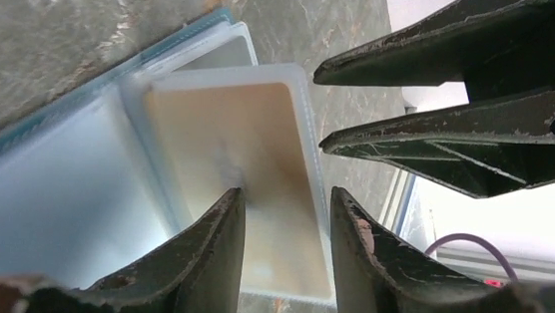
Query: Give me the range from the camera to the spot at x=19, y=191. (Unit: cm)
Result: 12.2 centimetres, roughly.
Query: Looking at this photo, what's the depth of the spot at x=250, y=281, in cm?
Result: I'd say 17.7 centimetres.
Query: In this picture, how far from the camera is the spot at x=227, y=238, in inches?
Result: Its depth is about 4.2 inches.
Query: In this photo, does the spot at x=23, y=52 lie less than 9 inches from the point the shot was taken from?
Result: yes
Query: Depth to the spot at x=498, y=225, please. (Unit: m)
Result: It's about 0.614 metres away.
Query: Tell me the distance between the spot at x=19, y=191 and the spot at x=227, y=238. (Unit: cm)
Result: My estimate is 6.3 centimetres.
